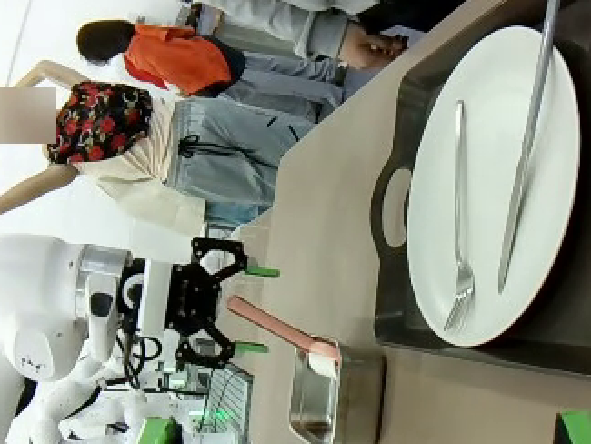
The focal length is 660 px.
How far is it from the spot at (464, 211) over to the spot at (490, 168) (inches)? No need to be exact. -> About 2 inches
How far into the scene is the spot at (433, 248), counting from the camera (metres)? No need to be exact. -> About 0.58 metres
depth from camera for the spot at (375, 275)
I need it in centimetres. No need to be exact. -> About 76 centimetres
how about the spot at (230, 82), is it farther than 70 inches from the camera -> Yes
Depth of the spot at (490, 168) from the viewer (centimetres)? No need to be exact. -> About 52 centimetres
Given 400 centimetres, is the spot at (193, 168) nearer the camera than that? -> Yes
